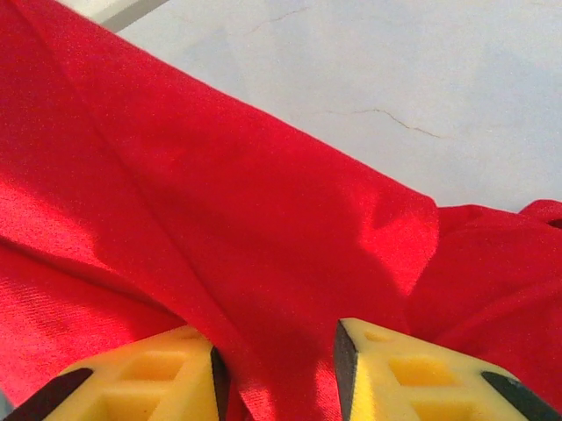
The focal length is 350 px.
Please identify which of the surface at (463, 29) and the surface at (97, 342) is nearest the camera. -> surface at (97, 342)
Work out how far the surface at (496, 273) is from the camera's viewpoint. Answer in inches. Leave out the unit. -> 8.9
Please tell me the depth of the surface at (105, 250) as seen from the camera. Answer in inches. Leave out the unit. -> 3.4
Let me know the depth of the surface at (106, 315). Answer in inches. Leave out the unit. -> 3.6
